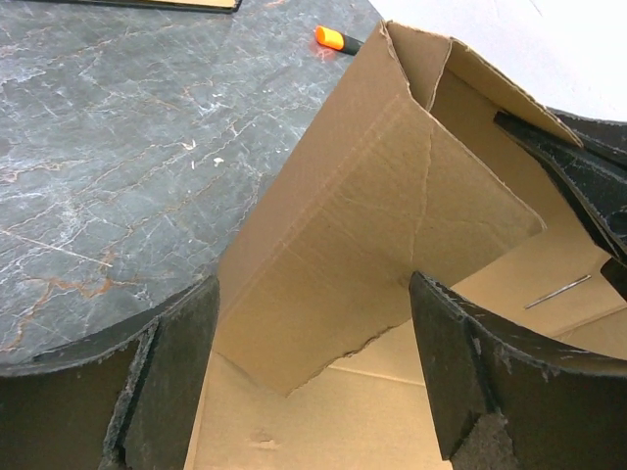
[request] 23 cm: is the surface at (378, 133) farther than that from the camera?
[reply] nope
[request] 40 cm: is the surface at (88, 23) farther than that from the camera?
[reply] nope
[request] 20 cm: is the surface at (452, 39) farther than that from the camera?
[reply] nope
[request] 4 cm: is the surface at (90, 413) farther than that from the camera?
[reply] yep
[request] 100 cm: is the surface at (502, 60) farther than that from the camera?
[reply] nope
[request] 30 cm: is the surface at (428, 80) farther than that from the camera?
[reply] nope
